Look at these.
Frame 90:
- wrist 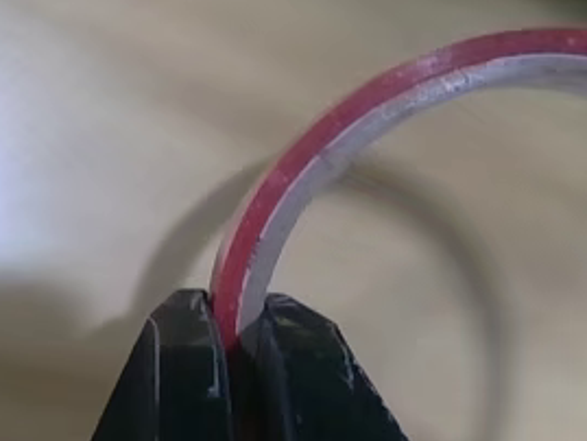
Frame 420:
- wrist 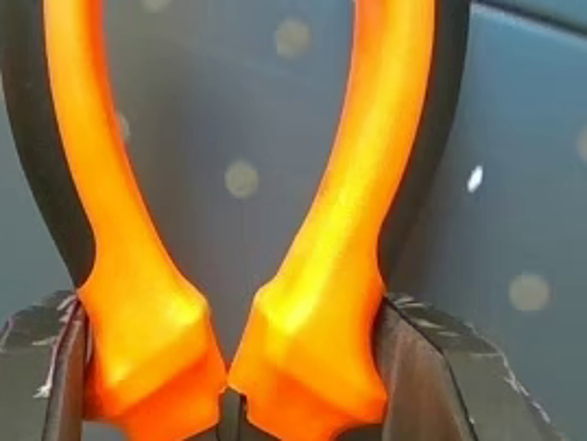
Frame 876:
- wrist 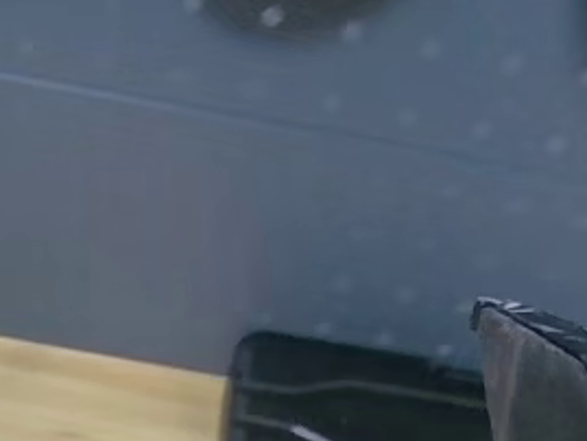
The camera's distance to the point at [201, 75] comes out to 28 cm.
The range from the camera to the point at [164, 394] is 35 cm.
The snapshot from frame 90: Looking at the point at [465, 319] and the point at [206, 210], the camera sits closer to the point at [206, 210].
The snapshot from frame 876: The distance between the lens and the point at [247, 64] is 28 cm.
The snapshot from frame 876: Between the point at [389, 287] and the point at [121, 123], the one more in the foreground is the point at [121, 123].
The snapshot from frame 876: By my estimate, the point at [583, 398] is 10 cm from the camera.
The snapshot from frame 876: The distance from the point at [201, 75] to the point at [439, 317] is 14 cm.
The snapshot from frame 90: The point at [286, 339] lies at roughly 11 cm from the camera.
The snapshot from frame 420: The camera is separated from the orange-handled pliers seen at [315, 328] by 13 cm.
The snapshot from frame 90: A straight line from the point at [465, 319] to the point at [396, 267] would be 2 cm long.
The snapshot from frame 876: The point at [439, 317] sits 35 cm from the camera.
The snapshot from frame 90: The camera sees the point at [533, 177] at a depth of 22 cm.
